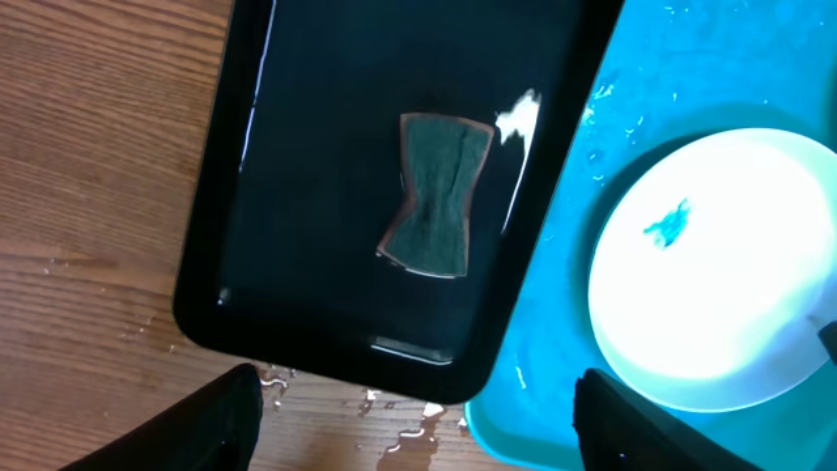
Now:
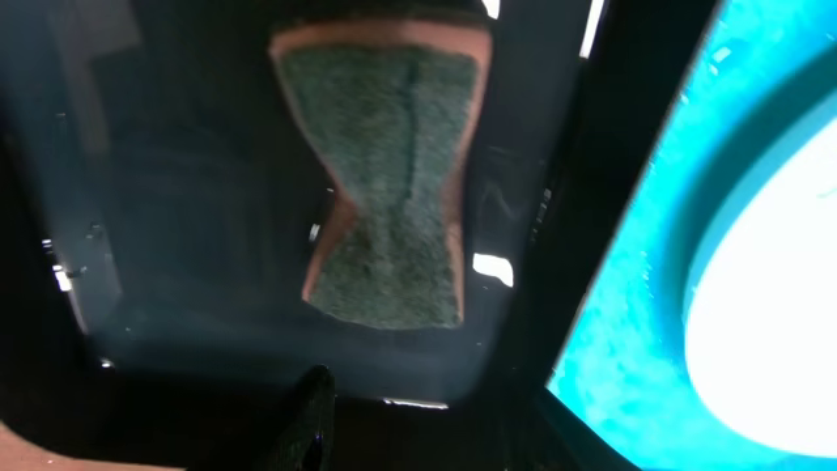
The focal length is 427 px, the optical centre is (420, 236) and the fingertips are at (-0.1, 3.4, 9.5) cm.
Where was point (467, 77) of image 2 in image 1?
[485, 140]
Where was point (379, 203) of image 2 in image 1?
[438, 192]
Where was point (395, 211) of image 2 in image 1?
[444, 198]
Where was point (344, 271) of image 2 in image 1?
[410, 230]
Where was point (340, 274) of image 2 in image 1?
[408, 232]
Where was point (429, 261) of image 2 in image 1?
[455, 232]
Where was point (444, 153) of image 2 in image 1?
[469, 175]
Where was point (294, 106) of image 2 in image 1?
[404, 142]
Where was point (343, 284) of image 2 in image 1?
[408, 237]
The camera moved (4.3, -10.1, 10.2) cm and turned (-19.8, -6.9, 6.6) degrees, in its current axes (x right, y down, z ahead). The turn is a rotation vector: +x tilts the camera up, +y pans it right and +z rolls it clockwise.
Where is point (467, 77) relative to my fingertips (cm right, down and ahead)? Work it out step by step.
Same point in image 1: (485, 140)
Lens distortion: small
With the camera's turn undone = (485, 140) rotated by (19.8, 6.9, -6.6) degrees = (531, -53)
Shift in y = -53 - 77 = -130 px
Pixels from centre = -53 - 236 = -289 px
Depth = (focal length × move down - pixels from centre × move ahead) / shift = (427 × (-10.1) - (-289) × 10.2) / (-130) = (-4312.7 - (-2947.8)) / (-130) = -1364.9 / (-130) = 10.5 cm
Right of the camera = (x - centre x) × depth / focal length = (467 - 420) × 10.5 / 427 = 1.2 cm
Down from the camera = (y - centre y) × depth / focal length = (77 - 236) × 10.5 / 427 = -3.9 cm
From the fingertips = (right, down, depth) - fingertips = (1.2, -3.9, 10.5) - (-0.1, 3.4, 9.5) = (1.3, -7.3, 1.0) cm
Would the fingertips close on that exact spot? no
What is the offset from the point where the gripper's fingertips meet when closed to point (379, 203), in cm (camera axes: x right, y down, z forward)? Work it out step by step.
Same point in image 1: (438, 192)
Lens distortion: small
With the camera's turn undone = (438, 192) rotated by (19.8, 6.9, -6.6) degrees = (480, 24)
Shift in y = 24 - 203 = -179 px
Pixels from centre = 24 - 236 = -212 px
Depth = (focal length × move down - pixels from centre × move ahead) / shift = (427 × (-10.1) - (-212) × 10.2) / (-179) = (-4312.7 - (-2162.4)) / (-179) = -2150.3 / (-179) = 12.0 cm
Right of the camera = (x - centre x) × depth / focal length = (379 - 420) × 12.0 / 427 = -1.2 cm
Down from the camera = (y - centre y) × depth / focal length = (203 - 236) × 12.0 / 427 = -0.9 cm
From the fingertips = (right, down, depth) - fingertips = (-1.2, -0.9, 12.0) - (-0.1, 3.4, 9.5) = (-1.1, -4.3, 2.5) cm
Would the fingertips close on that exact spot? no
